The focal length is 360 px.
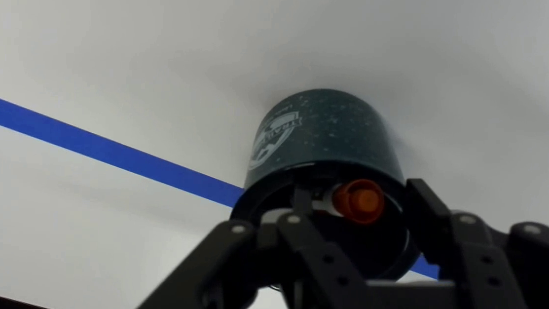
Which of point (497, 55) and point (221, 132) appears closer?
point (497, 55)

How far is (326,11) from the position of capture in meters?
0.21

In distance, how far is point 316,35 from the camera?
218 millimetres

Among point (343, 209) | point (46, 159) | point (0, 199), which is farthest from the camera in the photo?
point (0, 199)

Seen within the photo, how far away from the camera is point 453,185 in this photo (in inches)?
10.81

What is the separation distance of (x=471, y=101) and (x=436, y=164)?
5.2 cm

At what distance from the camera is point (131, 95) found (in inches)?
9.85

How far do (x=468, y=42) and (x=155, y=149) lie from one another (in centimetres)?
22.3

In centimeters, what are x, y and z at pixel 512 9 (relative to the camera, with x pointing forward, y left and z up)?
(20.1, -13.4, 8.2)

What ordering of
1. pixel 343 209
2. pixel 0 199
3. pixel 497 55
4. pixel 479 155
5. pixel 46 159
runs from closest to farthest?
pixel 343 209
pixel 497 55
pixel 479 155
pixel 46 159
pixel 0 199

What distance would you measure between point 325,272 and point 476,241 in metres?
0.05

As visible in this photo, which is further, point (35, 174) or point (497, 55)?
point (35, 174)

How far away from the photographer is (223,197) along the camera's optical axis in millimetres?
298

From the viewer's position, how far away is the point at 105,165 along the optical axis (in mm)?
286

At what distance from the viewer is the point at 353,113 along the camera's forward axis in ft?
0.70

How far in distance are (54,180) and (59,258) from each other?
104 mm

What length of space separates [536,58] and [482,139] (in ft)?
0.20

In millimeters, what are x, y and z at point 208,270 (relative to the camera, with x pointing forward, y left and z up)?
(98, 18, -31)

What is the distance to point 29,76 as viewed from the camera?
0.811 feet

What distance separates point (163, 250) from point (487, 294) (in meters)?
0.31

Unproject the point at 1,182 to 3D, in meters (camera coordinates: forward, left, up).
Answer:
(0.304, 0.222, -0.023)

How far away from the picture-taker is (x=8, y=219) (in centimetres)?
32.9

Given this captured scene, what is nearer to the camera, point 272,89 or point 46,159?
point 272,89
